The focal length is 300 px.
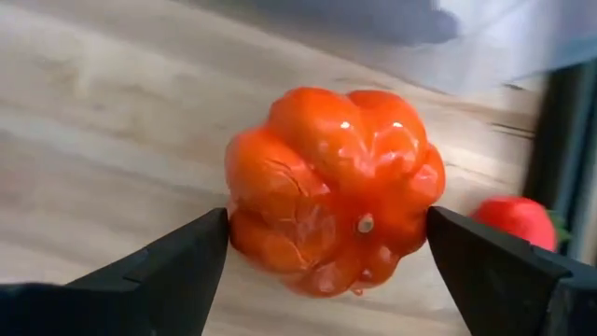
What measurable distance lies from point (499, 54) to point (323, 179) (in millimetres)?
148

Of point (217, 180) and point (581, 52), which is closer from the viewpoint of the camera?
point (217, 180)

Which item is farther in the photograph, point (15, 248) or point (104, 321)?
point (15, 248)

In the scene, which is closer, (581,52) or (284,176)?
(284,176)

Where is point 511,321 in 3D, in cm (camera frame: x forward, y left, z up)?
(7.0, -4.8, -3.5)

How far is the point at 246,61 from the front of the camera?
0.498 ft

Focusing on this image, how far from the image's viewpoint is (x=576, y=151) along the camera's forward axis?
158 mm

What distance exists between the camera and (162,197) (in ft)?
0.474

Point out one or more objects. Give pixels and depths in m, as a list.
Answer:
- orange-red ribbed tomato (337, 177): 0.090 m

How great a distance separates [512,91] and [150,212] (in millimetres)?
204

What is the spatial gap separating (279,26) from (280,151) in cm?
9.3

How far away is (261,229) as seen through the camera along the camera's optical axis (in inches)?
3.71

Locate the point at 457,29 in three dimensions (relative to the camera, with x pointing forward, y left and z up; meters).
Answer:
(0.167, -0.085, 0.078)

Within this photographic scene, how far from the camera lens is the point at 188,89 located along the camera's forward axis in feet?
0.485

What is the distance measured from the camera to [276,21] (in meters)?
0.154

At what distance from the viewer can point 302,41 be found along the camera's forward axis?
0.511 feet

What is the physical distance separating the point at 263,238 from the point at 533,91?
6.95 inches

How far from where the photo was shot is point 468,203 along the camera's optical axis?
0.540ft
